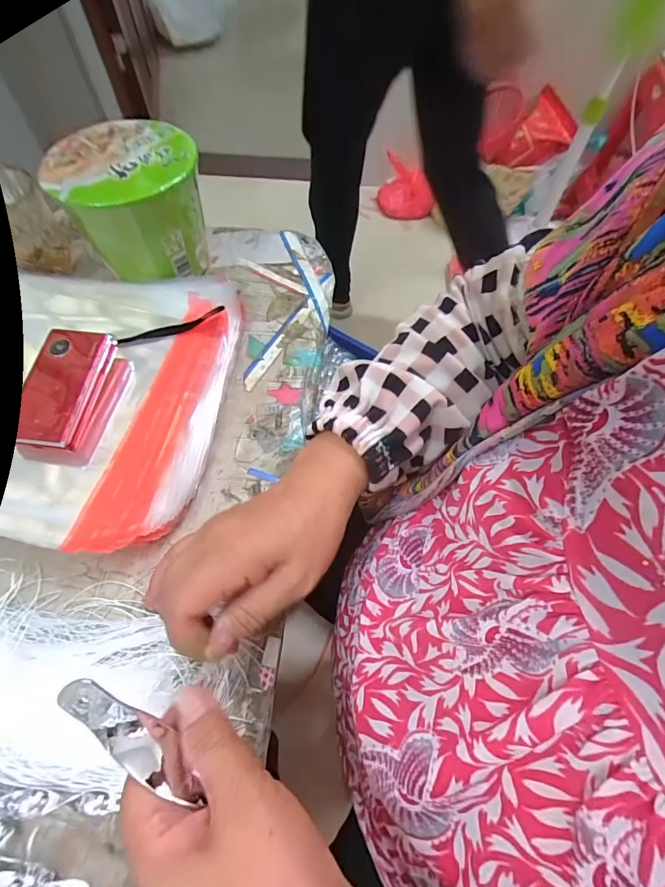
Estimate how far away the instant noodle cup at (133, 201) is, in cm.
41.2
